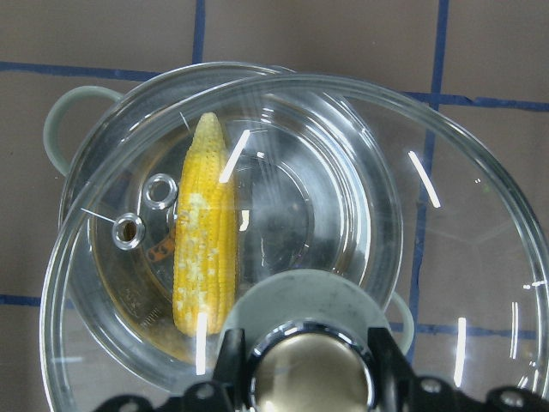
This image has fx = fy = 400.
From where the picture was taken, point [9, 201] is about 407 mm away.
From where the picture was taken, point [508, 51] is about 399 mm away.
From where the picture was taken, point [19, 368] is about 421 mm away.
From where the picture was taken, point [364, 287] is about 293 mm away.
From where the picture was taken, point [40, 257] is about 412 mm away.
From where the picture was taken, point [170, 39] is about 397 mm away.
